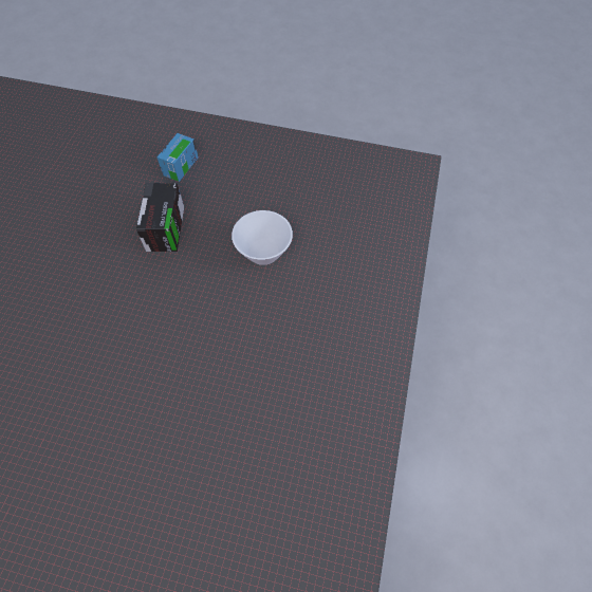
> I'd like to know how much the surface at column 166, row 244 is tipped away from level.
about 90°
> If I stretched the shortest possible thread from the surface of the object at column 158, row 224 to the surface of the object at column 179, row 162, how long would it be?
about 6.2 centimetres
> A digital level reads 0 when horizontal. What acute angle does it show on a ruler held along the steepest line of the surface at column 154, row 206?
about 0°
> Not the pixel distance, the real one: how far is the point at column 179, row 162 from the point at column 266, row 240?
about 22.9 centimetres
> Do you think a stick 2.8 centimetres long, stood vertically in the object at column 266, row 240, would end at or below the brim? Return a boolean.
true
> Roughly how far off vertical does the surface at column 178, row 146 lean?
about 89°
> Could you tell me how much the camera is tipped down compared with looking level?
about 61°
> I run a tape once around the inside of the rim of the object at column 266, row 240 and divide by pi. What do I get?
about 9.6 centimetres
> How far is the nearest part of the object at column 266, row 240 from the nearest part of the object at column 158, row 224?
about 10.2 centimetres
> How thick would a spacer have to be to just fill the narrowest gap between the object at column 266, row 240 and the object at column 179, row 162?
about 18.3 centimetres
